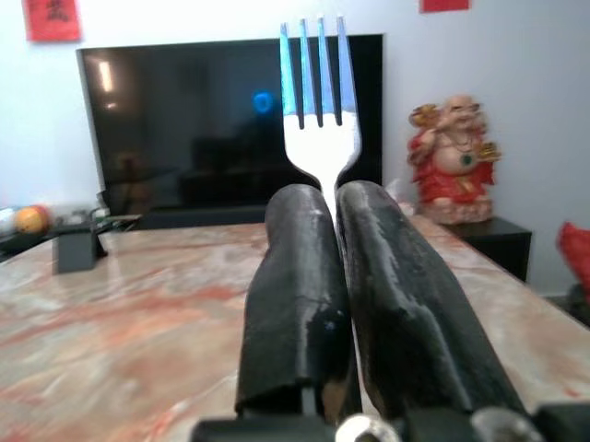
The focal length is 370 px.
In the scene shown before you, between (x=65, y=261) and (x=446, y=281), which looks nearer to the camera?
(x=446, y=281)

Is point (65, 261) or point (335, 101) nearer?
point (335, 101)

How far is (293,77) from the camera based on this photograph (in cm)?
12.8

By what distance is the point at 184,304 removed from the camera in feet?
1.606

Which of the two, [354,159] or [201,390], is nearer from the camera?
[354,159]

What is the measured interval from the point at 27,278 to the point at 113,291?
207mm

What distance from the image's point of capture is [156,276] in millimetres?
590

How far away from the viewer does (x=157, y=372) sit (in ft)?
1.168

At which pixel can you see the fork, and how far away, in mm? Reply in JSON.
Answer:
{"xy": [323, 143], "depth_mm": 111}

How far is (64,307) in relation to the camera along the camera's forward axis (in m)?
0.506

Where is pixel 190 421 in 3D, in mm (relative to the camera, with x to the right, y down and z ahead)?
(-84, 167, 293)

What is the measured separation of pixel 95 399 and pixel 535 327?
0.449 m

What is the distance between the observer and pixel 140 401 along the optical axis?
318 millimetres

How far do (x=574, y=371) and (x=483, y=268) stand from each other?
24.1 cm

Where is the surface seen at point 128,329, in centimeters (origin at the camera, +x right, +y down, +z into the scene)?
(-19.9, 13.8, 43.8)

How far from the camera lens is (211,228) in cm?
85.7

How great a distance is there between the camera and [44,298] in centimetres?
53.7

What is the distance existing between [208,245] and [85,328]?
311mm
